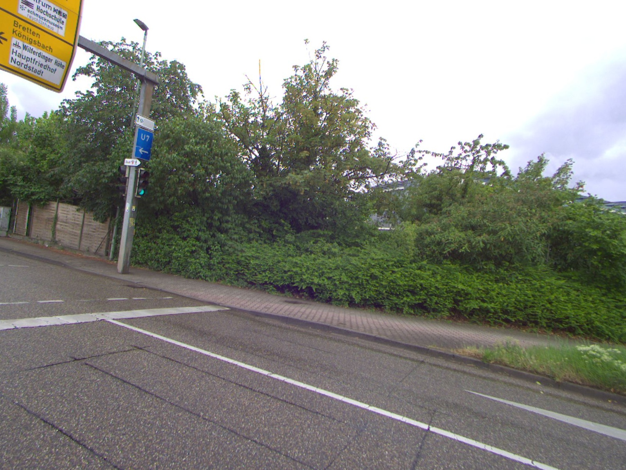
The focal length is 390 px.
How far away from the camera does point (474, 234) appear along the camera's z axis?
13.3m

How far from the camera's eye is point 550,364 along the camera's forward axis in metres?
6.60

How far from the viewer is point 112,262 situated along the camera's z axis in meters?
14.2

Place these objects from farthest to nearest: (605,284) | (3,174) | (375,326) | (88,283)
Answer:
(3,174) > (605,284) > (88,283) > (375,326)

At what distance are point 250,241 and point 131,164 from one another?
4.52 metres

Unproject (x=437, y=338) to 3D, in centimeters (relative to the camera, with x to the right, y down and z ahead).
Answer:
(259, 210, 821)

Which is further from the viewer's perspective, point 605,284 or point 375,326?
point 605,284

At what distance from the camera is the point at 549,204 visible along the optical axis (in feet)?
44.6

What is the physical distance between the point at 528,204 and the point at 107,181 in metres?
14.1

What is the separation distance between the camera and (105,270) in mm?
12415

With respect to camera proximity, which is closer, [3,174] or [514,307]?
[514,307]

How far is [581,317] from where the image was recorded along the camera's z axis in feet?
38.4

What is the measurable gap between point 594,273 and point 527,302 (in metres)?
2.45

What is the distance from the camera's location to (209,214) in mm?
12762

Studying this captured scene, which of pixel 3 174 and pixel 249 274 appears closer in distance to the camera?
pixel 249 274

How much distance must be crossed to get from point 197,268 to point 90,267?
12.0 feet

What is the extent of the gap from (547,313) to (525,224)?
2782 millimetres

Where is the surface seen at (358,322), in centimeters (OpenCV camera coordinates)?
(105, 200, 913)

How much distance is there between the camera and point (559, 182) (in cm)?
1404

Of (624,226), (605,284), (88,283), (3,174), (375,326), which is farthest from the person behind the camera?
(3,174)

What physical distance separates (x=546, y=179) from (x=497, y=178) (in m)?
2.11

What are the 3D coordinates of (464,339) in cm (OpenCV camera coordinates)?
(334, 222, 871)

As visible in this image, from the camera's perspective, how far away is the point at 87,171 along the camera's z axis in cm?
1274
